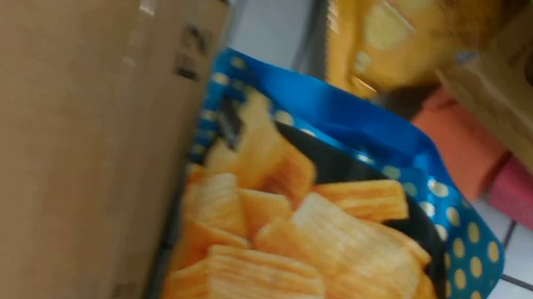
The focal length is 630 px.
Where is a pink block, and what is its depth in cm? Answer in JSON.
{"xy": [515, 193], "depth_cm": 23.5}
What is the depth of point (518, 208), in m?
0.242
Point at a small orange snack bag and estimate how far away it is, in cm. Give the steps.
Pixel: (408, 18)
Edges: (328, 21), (497, 30)
Size in the image = sqrt((497 - 328)^2 + (30 - 21)^2) = 169 px
True size ≈ 7.1 cm
Distance from the camera = focal length * true size / size in the image = 630 * 7.1 / 169 = 26.5 cm
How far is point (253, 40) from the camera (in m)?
0.319
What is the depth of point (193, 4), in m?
0.289
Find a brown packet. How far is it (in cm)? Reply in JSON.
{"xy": [522, 86], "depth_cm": 22.3}
